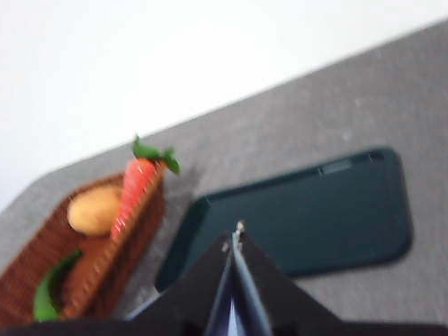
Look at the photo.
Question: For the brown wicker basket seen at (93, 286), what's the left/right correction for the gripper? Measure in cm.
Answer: left: 13.4 cm

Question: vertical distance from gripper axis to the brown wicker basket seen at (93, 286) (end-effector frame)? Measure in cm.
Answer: down: 18.1 cm

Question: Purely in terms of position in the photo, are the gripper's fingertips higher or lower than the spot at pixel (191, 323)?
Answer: higher

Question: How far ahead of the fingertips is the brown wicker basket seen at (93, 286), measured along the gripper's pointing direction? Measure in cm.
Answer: 20.9 cm

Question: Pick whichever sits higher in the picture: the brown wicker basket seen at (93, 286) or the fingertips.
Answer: the fingertips

